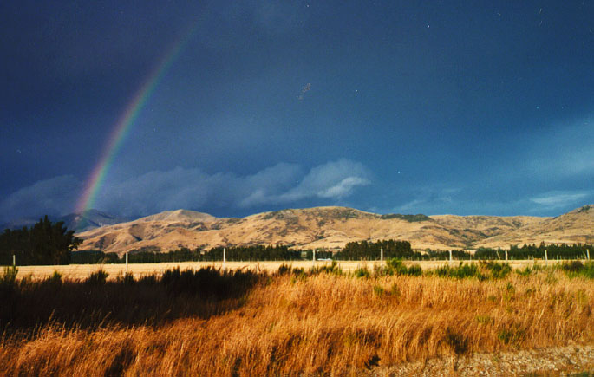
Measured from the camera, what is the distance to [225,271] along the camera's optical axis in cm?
1539

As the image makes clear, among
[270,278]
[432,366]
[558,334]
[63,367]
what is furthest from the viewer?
[270,278]

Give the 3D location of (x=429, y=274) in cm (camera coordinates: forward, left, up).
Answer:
(1549, -518, -335)

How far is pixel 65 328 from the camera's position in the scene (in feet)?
22.2

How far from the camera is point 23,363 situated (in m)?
5.22

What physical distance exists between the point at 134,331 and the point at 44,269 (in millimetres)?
37061

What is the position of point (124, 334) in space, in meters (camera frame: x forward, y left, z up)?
(6.38, 2.77, -2.34)

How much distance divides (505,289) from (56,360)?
11997 mm

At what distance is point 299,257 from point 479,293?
63844 millimetres

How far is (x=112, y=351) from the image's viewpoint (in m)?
5.76

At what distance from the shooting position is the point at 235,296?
1136 centimetres

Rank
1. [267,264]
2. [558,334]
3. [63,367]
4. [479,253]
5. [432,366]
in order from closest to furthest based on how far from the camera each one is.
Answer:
[63,367] < [432,366] < [558,334] < [267,264] < [479,253]

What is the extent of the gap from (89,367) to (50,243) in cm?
5254

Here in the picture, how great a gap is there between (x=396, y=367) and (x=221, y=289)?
22.3ft

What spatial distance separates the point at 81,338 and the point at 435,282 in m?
9.65

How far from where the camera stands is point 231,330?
7273mm

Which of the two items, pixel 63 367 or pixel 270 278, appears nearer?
pixel 63 367

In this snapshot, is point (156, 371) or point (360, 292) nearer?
point (156, 371)

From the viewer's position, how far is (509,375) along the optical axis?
22.8 feet

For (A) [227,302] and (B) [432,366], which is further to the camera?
(A) [227,302]

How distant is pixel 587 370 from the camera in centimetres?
723

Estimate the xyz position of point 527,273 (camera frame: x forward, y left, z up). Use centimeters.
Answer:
(1598, -929, -342)

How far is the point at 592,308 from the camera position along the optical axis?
10.5 meters
